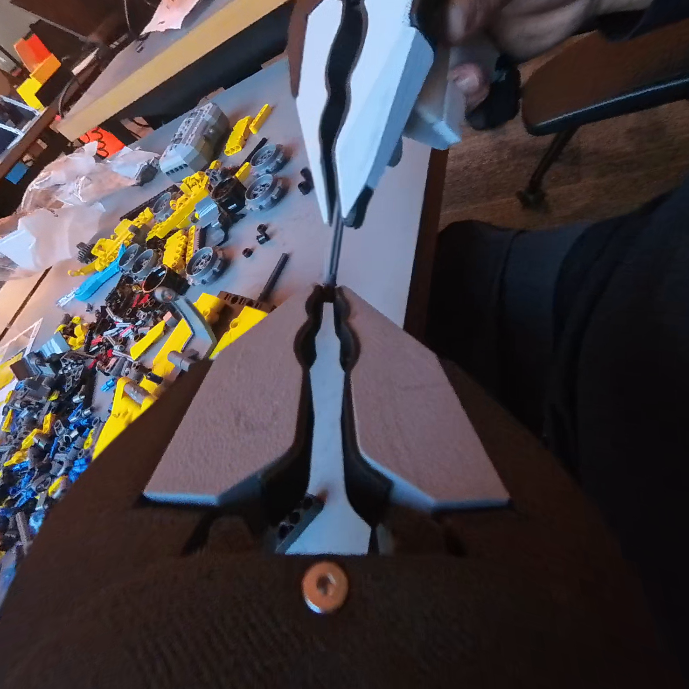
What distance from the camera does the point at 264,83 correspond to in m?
0.473

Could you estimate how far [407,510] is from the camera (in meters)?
0.068

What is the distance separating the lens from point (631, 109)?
0.249 metres

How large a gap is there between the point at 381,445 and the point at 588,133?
127.8cm

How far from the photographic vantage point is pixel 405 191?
0.799ft

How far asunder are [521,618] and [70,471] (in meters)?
0.313

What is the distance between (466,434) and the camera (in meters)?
0.078

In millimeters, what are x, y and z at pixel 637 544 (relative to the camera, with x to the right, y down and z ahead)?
(103, 70, 142)

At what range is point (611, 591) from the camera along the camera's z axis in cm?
5.7

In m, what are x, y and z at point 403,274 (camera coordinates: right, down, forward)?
(0.032, -0.040, 0.212)

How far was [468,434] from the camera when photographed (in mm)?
78

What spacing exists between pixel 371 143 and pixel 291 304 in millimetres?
65

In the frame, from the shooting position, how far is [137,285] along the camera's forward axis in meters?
0.360

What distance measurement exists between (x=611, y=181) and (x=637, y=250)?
964 mm

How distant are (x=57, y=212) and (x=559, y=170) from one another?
1.121 metres

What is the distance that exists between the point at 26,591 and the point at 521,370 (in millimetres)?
250

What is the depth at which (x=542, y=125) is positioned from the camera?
275 millimetres

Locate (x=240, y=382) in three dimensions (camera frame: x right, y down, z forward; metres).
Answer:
(-0.025, 0.009, 0.088)
